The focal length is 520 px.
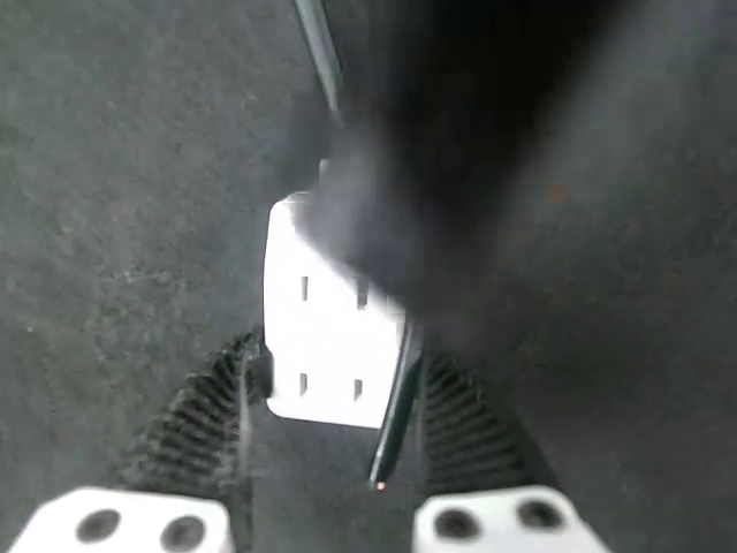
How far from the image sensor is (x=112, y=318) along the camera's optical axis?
12.0cm

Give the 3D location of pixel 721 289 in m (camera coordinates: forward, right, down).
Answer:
(0.108, 0.074, 0.004)

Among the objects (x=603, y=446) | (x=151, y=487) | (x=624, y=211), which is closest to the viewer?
(x=151, y=487)

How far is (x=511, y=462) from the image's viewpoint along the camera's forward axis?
0.286 ft

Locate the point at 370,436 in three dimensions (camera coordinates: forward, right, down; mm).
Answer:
(129, 2, 41)

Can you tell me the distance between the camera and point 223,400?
101 mm

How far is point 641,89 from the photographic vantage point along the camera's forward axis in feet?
0.311

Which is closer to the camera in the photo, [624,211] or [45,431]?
[624,211]

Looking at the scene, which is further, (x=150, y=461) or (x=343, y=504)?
(x=343, y=504)

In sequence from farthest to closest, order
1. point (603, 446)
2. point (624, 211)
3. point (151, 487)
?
point (603, 446) → point (624, 211) → point (151, 487)

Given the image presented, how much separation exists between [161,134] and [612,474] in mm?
129

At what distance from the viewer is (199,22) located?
0.096 meters

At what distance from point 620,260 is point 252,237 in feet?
0.250

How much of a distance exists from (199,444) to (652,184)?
0.318 feet

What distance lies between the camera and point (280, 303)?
113 millimetres

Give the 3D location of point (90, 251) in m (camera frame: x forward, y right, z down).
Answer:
(0.114, -0.059, -0.004)

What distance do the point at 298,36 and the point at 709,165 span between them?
8.1 centimetres

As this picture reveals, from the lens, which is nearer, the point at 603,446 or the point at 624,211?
the point at 624,211

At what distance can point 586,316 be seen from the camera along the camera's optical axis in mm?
113

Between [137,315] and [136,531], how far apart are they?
0.057 meters

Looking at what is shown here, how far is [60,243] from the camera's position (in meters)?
0.114

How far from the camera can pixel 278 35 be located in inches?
3.77
